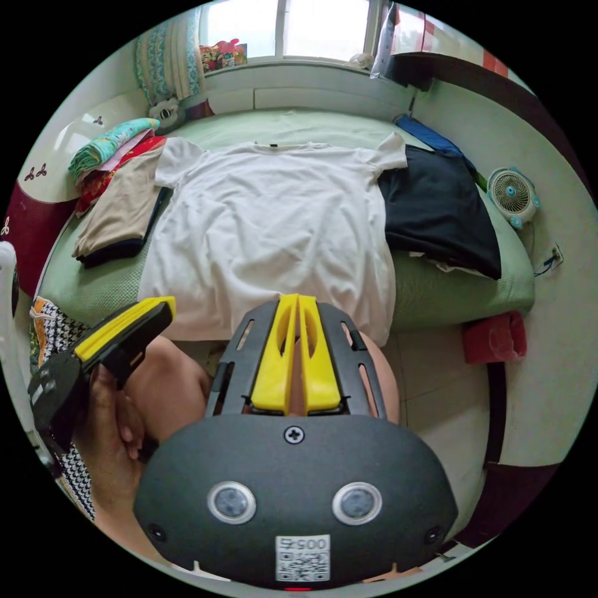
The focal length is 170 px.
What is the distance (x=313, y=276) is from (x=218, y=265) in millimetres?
140

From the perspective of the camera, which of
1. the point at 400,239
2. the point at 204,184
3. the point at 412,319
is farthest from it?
the point at 204,184

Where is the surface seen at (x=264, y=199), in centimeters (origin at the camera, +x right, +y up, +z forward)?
(-7.1, 20.7, 30.6)

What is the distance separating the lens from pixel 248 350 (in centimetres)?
7.8

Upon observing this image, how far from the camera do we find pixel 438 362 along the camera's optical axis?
2.171 feet

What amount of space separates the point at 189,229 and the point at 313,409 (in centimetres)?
34.2

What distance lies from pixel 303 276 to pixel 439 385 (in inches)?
34.63

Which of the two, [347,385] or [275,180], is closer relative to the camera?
[347,385]

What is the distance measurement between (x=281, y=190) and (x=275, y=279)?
0.212m

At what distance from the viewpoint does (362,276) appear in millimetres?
247

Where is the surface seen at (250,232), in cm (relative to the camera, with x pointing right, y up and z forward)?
(-8.2, 11.6, 26.2)

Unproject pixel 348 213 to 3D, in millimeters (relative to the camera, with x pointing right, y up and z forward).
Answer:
(85, 159, 277)

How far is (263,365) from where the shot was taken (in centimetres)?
7.3

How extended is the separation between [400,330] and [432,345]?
612 mm

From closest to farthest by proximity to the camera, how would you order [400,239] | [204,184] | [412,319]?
[400,239] < [412,319] < [204,184]

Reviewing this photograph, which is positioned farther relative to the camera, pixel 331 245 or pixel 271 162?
pixel 271 162

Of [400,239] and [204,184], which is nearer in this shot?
[400,239]

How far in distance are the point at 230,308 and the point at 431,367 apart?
885 mm

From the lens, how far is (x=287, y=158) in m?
0.370

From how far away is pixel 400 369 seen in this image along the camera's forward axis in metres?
0.657

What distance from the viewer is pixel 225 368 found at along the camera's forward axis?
0.232ft

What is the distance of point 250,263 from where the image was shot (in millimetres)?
241

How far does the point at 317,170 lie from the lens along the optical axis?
0.339 metres
